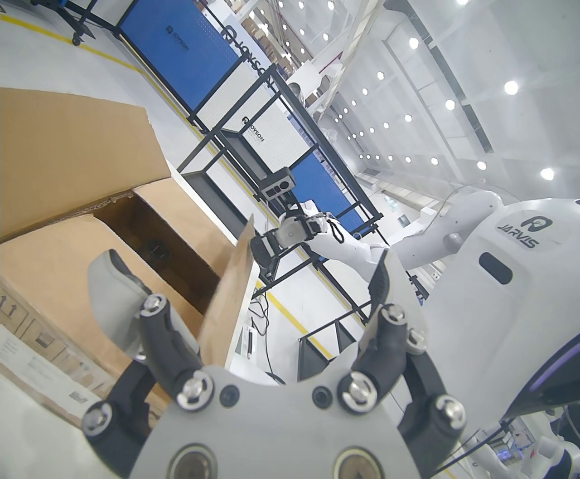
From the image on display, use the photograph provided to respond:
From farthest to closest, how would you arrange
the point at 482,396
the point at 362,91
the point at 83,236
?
the point at 362,91, the point at 482,396, the point at 83,236

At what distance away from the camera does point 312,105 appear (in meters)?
5.72

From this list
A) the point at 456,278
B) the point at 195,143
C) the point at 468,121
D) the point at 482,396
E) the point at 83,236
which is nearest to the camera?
the point at 83,236

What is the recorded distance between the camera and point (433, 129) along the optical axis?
542.8 centimetres

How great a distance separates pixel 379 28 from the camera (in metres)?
4.67

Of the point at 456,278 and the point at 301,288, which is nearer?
the point at 456,278

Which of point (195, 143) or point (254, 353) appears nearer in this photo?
point (254, 353)

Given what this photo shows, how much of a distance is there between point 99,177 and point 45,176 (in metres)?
0.06

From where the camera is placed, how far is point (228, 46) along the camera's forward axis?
2.46 metres

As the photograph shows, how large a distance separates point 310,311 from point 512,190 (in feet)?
19.00

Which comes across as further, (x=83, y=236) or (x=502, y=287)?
(x=502, y=287)

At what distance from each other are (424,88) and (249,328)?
6.66 metres

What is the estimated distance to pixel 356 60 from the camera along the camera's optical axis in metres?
5.31

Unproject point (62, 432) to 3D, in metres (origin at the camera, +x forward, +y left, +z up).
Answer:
(0.216, 0.248, -0.218)

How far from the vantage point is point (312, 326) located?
224.7cm

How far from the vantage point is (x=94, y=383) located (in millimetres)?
180

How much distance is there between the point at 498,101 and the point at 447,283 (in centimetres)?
580.7

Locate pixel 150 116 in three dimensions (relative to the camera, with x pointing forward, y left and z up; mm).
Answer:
(2091, 1259, 1264)

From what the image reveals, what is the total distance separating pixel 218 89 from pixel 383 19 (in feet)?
15.32

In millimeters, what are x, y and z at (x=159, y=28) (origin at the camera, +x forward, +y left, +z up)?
(2410, 1419, 2597)

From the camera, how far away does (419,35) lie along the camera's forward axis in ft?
13.46

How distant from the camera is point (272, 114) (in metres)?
2.69

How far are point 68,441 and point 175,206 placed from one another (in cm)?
33.3
